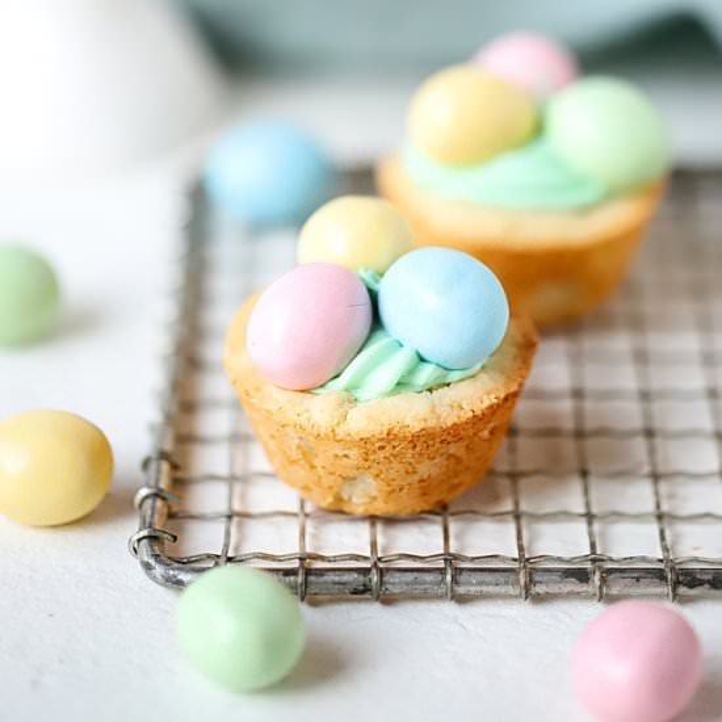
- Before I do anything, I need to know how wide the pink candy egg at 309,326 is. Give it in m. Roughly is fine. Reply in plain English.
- Close to 0.02 metres.
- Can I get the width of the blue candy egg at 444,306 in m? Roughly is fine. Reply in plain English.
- About 0.02 metres across.
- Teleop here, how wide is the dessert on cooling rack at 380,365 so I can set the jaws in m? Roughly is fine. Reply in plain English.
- The dessert on cooling rack at 380,365: about 0.05 metres.
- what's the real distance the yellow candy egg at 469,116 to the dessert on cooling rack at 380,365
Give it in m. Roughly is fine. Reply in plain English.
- Just about 0.07 metres.
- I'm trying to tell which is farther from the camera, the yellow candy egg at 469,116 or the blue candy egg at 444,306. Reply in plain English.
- The yellow candy egg is further away.
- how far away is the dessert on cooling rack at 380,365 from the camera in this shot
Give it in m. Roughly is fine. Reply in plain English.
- It's roughly 0.30 metres from the lens.
